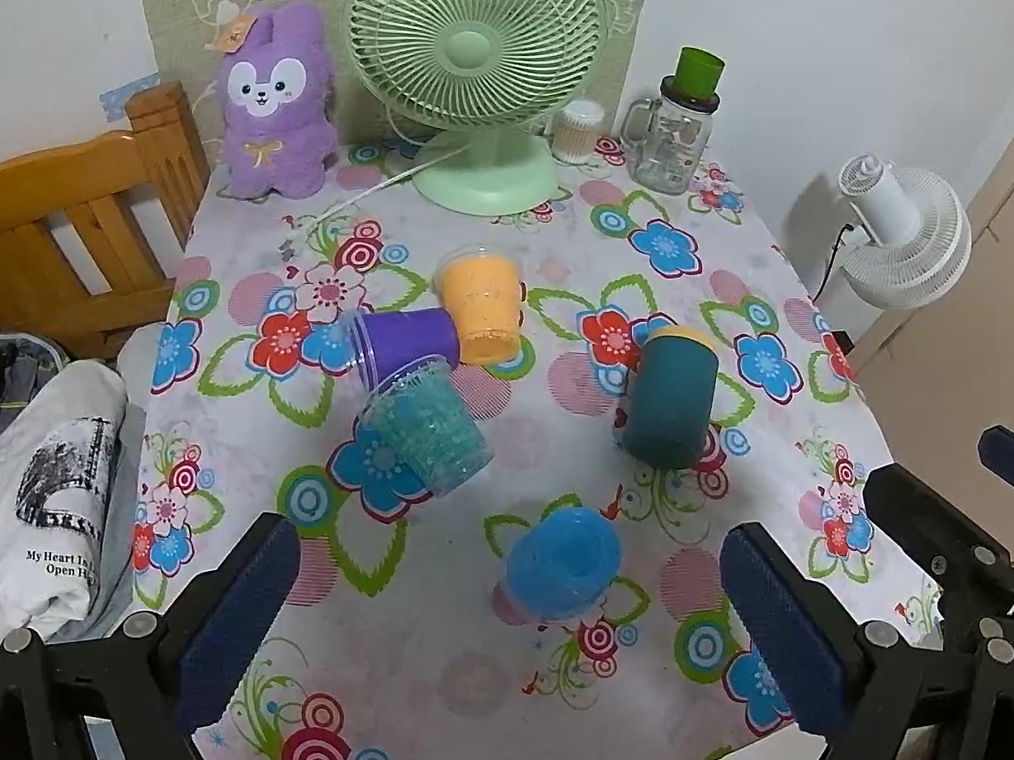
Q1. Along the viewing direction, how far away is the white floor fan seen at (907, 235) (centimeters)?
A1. 64.6 cm

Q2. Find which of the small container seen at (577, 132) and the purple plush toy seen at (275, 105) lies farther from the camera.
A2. the small container

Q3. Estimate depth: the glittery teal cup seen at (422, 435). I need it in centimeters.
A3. 33.1 cm

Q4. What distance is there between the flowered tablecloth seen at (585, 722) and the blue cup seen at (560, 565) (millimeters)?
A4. 134 mm

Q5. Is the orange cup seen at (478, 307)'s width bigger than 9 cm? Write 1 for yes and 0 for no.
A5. 0

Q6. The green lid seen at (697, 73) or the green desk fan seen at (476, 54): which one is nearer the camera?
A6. the green desk fan

